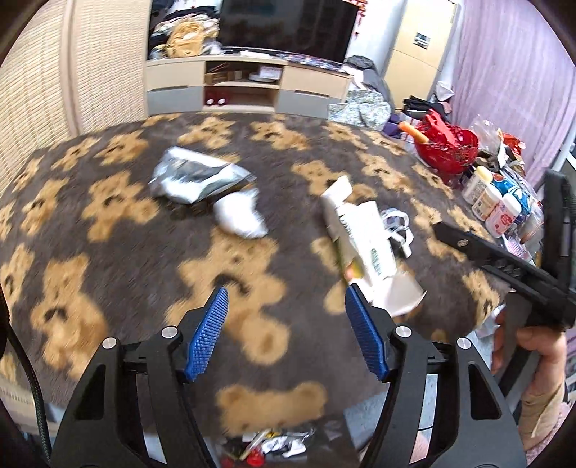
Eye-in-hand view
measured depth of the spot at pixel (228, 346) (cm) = 15
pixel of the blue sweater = Not in this picture
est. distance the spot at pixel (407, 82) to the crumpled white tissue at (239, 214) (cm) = 200
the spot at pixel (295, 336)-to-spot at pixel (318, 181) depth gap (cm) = 15
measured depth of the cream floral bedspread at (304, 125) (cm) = Cream floral bedspread not found
